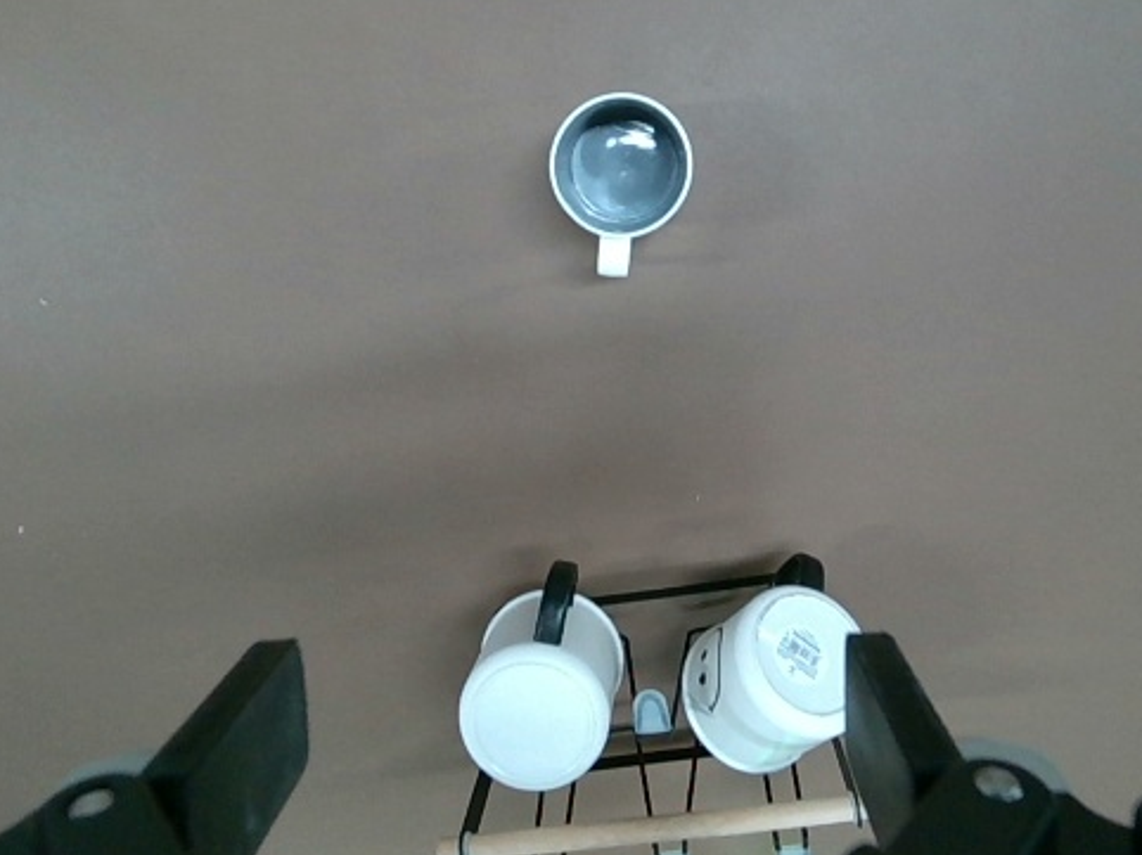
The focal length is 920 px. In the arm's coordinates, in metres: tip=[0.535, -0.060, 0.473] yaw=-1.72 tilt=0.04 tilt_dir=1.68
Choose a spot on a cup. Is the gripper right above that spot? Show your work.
Cup: at (621, 159)
Where the gripper would land: (640, 319)
Gap right in the image ~ -0.010 m
Gap up in the image ~ 0.106 m
Image right, in the arm's axes = (cos(yaw), sin(yaw)) = (cos(-1.72), sin(-1.72)) = (-0.149, -0.989)
Image up, in the arm's axes = (-sin(yaw), cos(yaw)) = (0.989, -0.149)
Move = gap right * image right + gap up * image up = -0.010 * (-0.149, -0.989) + 0.106 * (0.989, -0.149) = (0.106, -0.006) m
New position = tip + move = (0.535, -0.060) + (0.106, -0.006) = (0.641, -0.066) m
Distance to move = sqrt(0.106**2 + (-0.006)**2) = 0.106 m
Lined up (within 0.02 m)? 0.106 >= 0.02, so no
